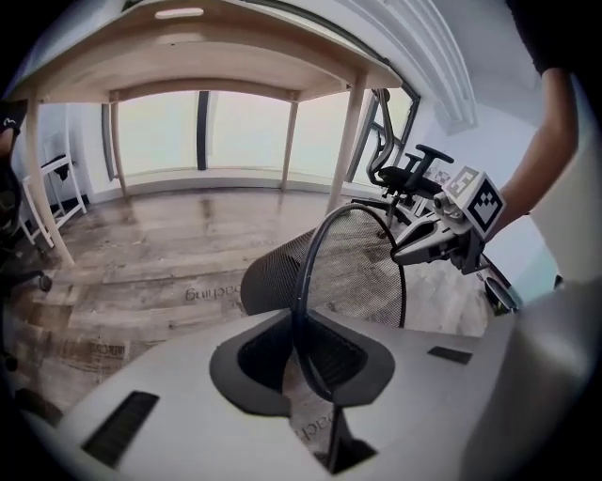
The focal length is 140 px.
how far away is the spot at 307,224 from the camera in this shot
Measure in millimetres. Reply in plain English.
From the viewpoint of this photo, the spot at 307,224 is 788 mm away.
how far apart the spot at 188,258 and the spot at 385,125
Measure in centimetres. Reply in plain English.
The actual distance between the spot at 188,258 and the spot at 385,125 is close to 127.5 cm.
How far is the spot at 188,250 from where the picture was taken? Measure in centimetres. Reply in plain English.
The distance from the camera to the spot at 188,250 is 45.7 cm.
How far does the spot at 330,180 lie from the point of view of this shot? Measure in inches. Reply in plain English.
The depth of the spot at 330,180 is 60.8 in.
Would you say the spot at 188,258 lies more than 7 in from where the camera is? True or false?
true
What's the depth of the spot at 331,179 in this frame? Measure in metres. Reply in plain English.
The spot at 331,179 sits 1.599 m from the camera.
